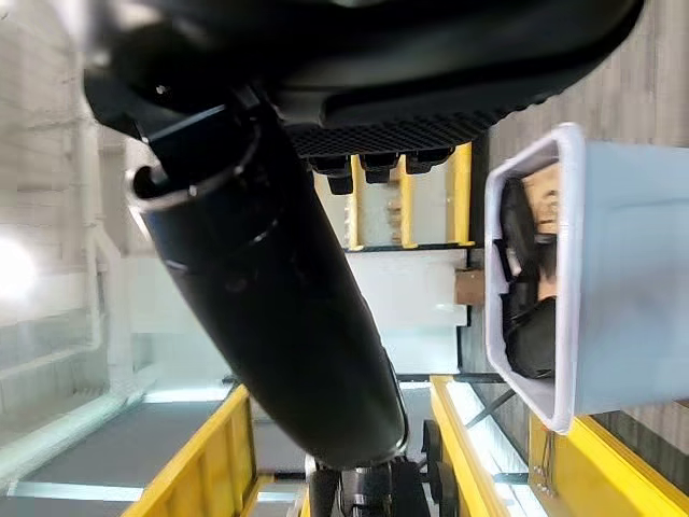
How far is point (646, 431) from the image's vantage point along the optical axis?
3.059ft

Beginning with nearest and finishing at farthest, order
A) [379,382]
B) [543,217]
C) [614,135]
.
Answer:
[379,382] < [543,217] < [614,135]

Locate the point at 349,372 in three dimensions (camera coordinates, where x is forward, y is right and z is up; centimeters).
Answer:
(7.6, 0.2, -2.5)

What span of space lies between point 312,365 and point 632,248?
66.1cm

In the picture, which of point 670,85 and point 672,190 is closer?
point 672,190

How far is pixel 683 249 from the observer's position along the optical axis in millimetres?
524

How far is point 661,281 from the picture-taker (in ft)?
1.73

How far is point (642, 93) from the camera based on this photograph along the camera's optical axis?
941mm

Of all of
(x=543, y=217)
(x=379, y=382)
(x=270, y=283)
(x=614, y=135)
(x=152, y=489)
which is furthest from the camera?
(x=614, y=135)

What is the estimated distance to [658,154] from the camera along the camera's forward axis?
52.2 cm

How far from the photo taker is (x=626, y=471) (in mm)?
748

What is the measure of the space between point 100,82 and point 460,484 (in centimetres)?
109.7

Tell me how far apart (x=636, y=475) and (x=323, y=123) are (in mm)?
1062

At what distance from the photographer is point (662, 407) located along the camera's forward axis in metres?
0.88

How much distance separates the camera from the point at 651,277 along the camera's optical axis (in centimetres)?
52.6

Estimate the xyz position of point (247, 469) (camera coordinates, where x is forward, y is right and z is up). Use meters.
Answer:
(1.252, -0.363, -0.788)

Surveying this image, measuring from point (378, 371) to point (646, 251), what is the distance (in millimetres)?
659

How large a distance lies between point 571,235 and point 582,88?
107.5 cm

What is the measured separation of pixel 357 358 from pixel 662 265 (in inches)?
27.06

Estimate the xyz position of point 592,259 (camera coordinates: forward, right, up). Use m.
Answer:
(0.526, 0.407, 0.009)

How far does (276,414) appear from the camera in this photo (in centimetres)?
8.3

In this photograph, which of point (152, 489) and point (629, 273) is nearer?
point (629, 273)

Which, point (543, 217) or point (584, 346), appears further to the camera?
point (543, 217)
